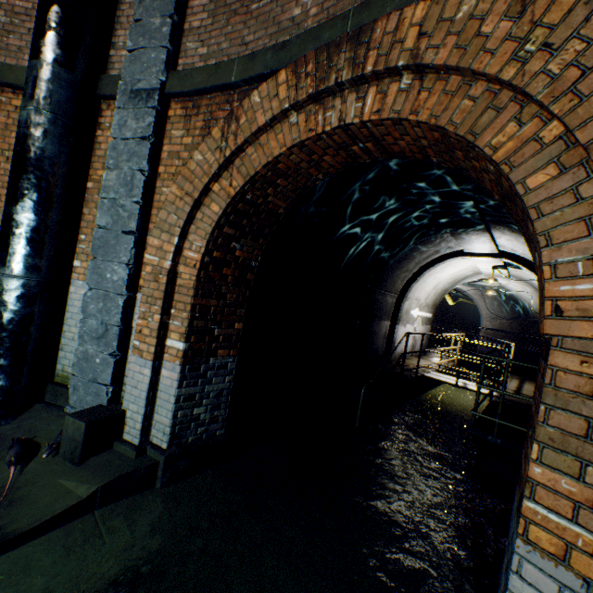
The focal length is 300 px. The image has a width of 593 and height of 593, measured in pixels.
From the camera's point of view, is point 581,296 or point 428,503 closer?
point 581,296

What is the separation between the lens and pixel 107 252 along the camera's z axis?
3752 millimetres

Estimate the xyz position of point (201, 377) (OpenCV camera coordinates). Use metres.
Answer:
(-1.21, 1.03, 3.78)

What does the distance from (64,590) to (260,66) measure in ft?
16.2

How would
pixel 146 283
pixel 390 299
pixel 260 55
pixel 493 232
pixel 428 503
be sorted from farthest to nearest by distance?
1. pixel 390 299
2. pixel 493 232
3. pixel 428 503
4. pixel 146 283
5. pixel 260 55

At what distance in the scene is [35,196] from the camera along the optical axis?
358cm

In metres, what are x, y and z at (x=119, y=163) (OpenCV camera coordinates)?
(-2.25, -1.69, 3.77)

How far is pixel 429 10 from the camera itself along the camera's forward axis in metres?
2.00

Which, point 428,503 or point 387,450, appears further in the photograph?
point 387,450

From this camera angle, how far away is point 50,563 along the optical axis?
2.43 metres

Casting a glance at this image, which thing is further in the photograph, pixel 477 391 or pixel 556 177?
pixel 477 391

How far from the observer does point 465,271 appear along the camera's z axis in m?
11.5

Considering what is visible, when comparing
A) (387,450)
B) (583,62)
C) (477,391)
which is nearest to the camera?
(583,62)

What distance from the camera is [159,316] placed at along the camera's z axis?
3516 millimetres

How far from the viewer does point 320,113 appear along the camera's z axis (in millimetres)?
2762

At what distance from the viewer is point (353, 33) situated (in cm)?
242

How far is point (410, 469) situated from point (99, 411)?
4929 millimetres

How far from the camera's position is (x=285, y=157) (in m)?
3.12

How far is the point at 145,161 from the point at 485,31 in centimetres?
353

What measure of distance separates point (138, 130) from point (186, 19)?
5.15 ft

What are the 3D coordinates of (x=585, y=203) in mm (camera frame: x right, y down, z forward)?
(1363, -440, 1400)

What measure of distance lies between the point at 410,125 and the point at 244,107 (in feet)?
5.87

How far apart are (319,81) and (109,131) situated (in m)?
3.14
